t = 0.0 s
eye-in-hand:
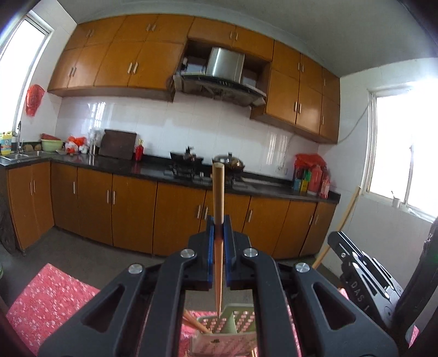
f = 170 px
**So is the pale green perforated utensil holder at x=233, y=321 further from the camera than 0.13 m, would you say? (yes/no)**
Yes.

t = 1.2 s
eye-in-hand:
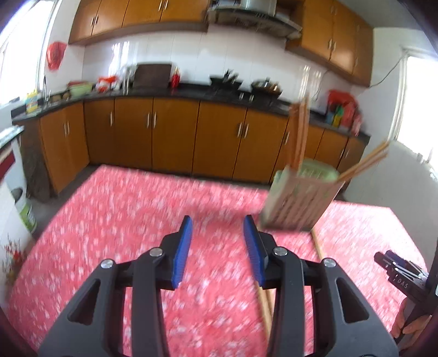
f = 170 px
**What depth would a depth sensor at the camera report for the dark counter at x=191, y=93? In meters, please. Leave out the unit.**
1.26

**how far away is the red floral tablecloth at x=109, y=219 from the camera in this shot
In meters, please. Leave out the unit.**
0.27

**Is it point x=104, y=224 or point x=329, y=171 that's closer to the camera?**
point x=104, y=224

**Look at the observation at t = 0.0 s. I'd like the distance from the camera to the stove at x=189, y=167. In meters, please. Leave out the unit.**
1.43

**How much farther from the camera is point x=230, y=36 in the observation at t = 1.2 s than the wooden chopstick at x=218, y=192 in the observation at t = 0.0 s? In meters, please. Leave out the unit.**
1.19

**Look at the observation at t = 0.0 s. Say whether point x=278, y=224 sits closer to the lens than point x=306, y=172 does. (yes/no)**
Yes.

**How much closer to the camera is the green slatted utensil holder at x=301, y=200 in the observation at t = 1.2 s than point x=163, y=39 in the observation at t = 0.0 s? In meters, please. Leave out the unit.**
0.84

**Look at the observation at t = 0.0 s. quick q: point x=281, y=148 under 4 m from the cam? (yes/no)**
Yes.

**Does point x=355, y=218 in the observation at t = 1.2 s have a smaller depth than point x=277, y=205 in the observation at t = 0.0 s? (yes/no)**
Yes.

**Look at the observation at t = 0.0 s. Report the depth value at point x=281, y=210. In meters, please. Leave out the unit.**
1.42

